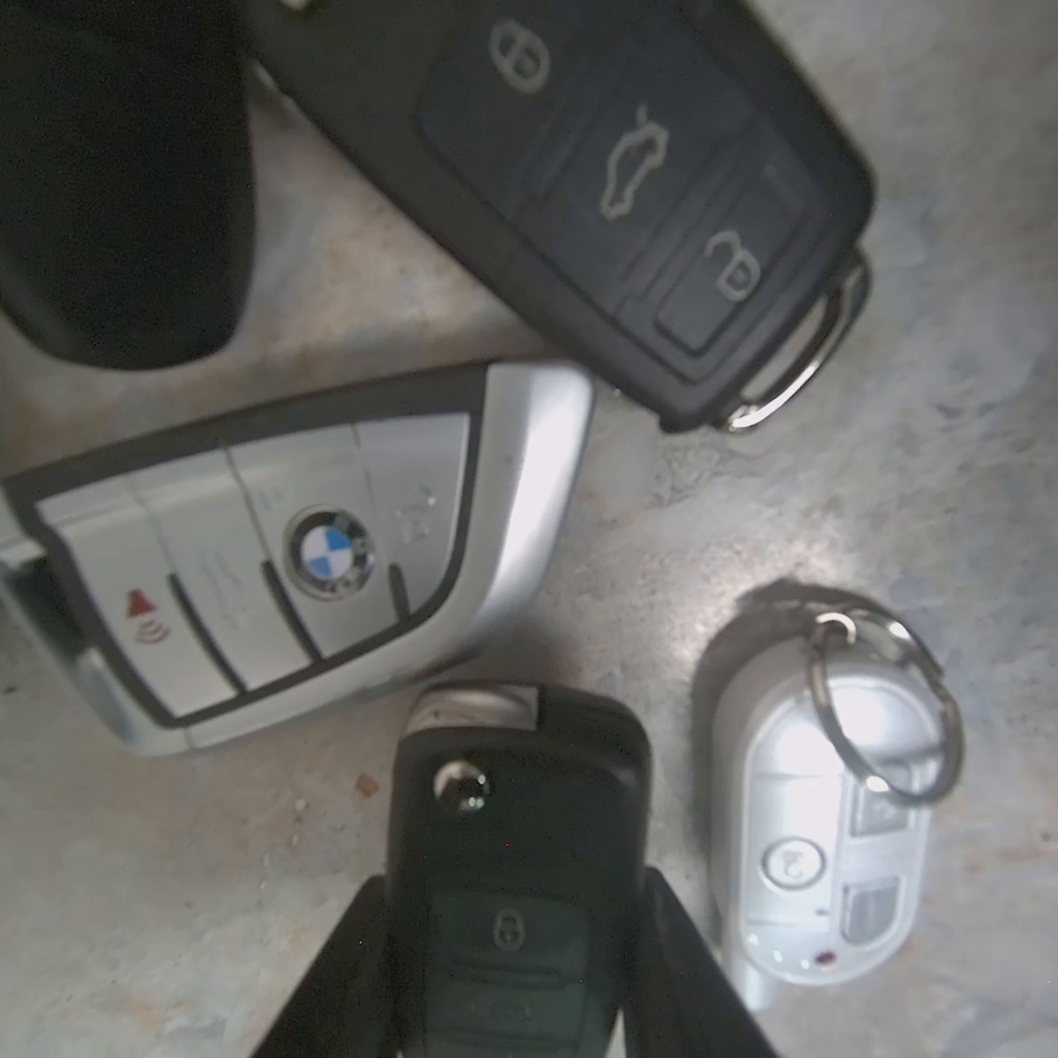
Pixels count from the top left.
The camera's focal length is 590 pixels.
(1) Once the image is turned upside down by a half-turn rotation, is the silver key fob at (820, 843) on the left or right of the car key at (250, 567)?
Solution: left
(2) If a line-scan sensor read this frame column by column starting from the left edge, which would it capture first, the car key at (250, 567) or the silver key fob?
Solution: the car key
